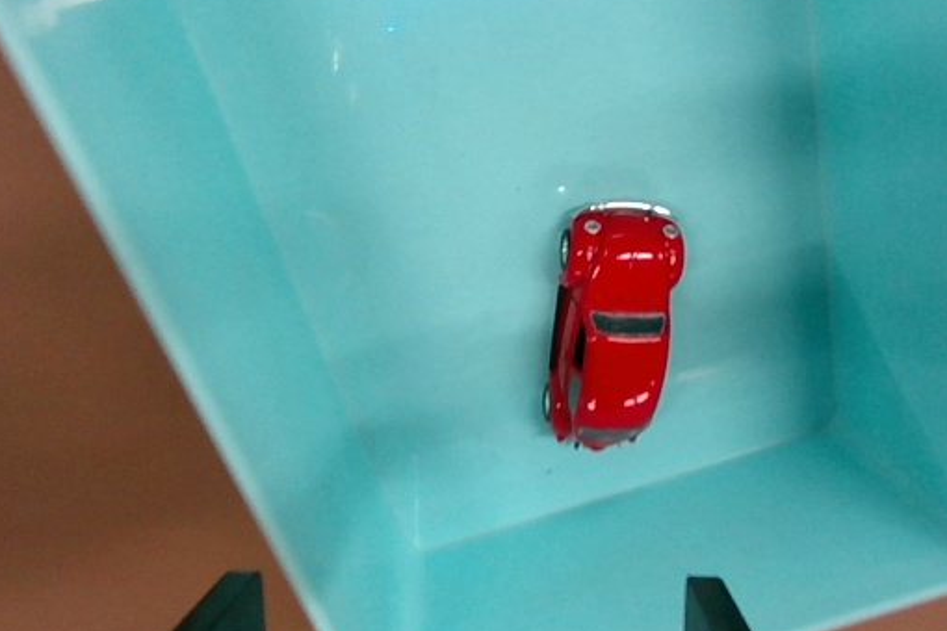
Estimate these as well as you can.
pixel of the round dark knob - Round dark knob not found.
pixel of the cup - Not in the image.
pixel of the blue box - (895, 255)
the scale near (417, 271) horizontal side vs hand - Not found.
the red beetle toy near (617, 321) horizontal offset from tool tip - 4.6 cm to the right.
